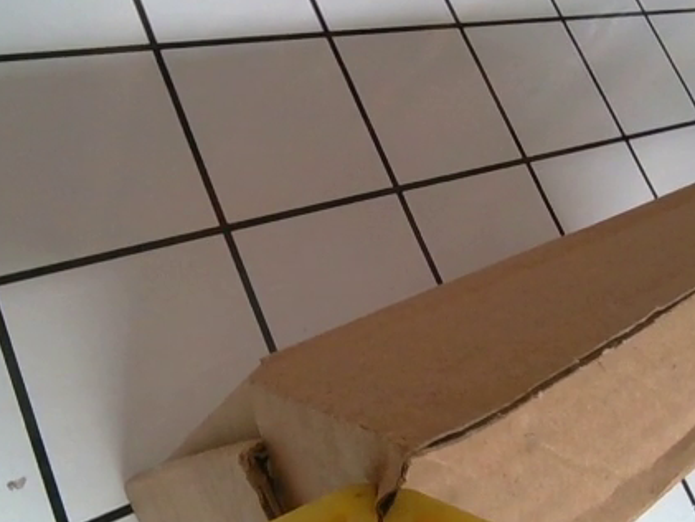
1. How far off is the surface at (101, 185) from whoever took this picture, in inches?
11.3 in or so.
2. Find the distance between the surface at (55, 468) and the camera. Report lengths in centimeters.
Somewhere near 23.9 cm.
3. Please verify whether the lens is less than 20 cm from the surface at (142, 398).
No
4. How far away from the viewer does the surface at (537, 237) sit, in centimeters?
Somewhere near 38.1 cm.
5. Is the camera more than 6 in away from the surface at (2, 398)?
Yes
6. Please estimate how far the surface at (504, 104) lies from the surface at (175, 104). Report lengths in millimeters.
Around 206 mm, point to point.
